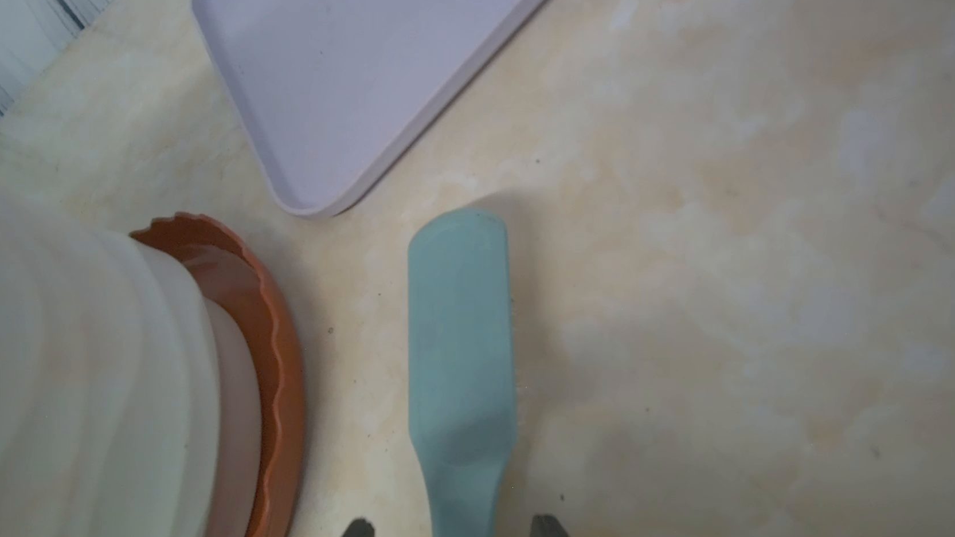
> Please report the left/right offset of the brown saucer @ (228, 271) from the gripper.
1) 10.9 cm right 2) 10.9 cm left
2
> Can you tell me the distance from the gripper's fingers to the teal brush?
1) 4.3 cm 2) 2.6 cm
1
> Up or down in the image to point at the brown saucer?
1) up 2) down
1
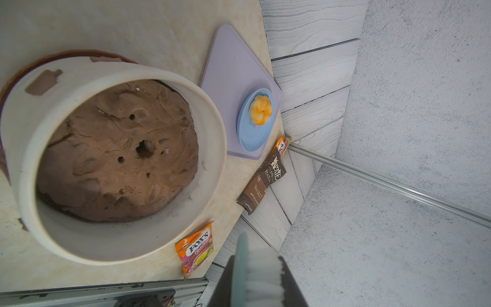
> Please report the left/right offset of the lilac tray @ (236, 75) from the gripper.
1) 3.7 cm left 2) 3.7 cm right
1
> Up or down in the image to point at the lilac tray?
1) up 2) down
1
